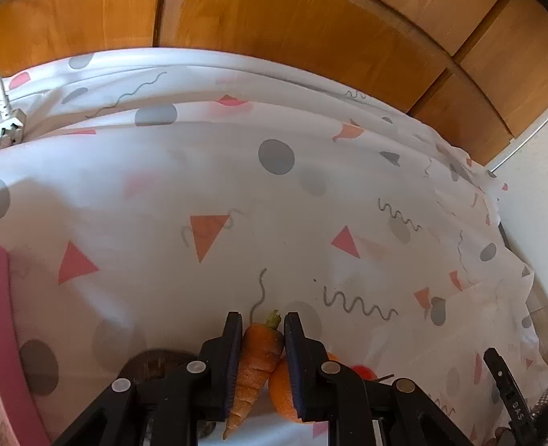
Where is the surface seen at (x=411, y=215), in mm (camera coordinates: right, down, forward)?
(149, -12, 240)

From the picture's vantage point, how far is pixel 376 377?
136 millimetres

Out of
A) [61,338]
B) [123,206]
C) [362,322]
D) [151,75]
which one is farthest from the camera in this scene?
[151,75]

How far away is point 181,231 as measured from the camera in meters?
0.140

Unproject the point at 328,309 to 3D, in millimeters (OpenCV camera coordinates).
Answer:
(36, 55, 151)

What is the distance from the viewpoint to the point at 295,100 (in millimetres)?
237

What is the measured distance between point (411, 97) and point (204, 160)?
0.349 metres

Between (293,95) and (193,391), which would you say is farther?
(293,95)

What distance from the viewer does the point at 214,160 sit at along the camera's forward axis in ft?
0.561

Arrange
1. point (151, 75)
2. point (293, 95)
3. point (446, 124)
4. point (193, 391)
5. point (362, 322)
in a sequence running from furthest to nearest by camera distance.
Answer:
point (446, 124)
point (293, 95)
point (151, 75)
point (362, 322)
point (193, 391)

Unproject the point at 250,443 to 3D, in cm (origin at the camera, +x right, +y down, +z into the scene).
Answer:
(-1.1, 11.3, 9.0)

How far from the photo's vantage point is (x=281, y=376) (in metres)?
0.094

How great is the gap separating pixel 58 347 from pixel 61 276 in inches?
1.56

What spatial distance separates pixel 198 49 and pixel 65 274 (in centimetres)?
25.8

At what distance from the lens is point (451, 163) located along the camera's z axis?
0.363 meters

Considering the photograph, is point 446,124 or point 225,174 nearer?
point 225,174

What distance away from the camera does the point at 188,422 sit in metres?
0.046

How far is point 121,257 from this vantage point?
0.387 ft

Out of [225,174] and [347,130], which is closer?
[225,174]

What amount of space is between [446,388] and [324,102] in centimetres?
32.2

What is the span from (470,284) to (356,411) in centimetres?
29.4

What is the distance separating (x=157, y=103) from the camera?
0.181 meters

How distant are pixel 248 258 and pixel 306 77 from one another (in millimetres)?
240
